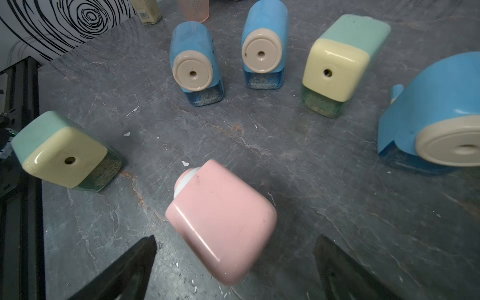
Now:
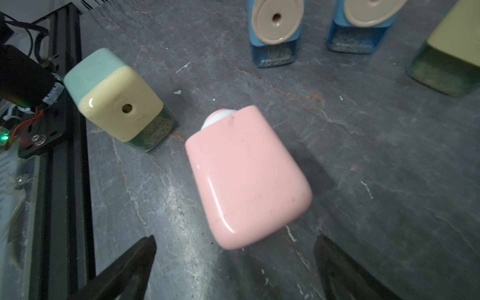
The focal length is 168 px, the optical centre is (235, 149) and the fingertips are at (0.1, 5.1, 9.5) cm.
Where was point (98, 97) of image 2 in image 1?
[40, 156]
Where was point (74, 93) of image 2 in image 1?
[19, 154]
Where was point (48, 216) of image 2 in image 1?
[0, 268]
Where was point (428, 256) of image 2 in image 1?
[311, 244]
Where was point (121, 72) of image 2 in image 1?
[62, 132]
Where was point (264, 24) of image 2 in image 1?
[184, 78]
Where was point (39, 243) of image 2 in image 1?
out of view
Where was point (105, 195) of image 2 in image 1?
[58, 238]
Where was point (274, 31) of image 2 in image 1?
[195, 82]
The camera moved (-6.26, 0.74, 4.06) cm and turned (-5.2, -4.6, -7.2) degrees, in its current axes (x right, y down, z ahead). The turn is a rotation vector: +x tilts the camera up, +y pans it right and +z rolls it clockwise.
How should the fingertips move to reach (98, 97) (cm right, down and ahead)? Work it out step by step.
In image 1: (40, 156)
Lens distortion: small
Corrected for the turn = (40, 156) rotated by (5.2, 4.6, 7.2) degrees = (69, 119)
Disparity in x = 69 - 98 = -29 px
Pixels from centre = 69 - 235 = -166 px
Depth = (focal length * move right - pixels from centre * move ahead) / disparity = (168 * (-6.26) - (-166) * 4.06) / (-29) = (-1051.68 - (-673.96)) / (-29) = -377.72 / (-29) = 13.0 cm
Right of the camera ≈ -10.6 cm
Down from the camera ≈ -3.8 cm
From the fingertips = (right, down, depth) - fingertips = (-10.6, -3.8, 13.0) - (0.1, 5.1, 9.5) = (-10.7, -8.9, 3.5) cm
Between the fingers? no
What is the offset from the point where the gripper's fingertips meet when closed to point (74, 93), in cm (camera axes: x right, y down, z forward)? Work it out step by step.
In image 1: (19, 154)
Lens distortion: small
Corrected for the turn = (19, 154) rotated by (5.2, 4.6, 7.2) degrees = (52, 115)
Disparity in x = 52 - 74 = -22 px
Pixels from centre = 52 - 235 = -183 px
Depth = (focal length * move right - pixels from centre * move ahead) / disparity = (168 * (-6.26) - (-183) * 4.06) / (-22) = (-1051.68 - (-742.98)) / (-22) = -308.7 / (-22) = 14.0 cm
Right of the camera ≈ -13.5 cm
Down from the camera ≈ -4.4 cm
From the fingertips = (right, down, depth) - fingertips = (-13.5, -4.4, 14.0) - (0.1, 5.1, 9.5) = (-13.6, -9.5, 4.5) cm
Between the fingers? no
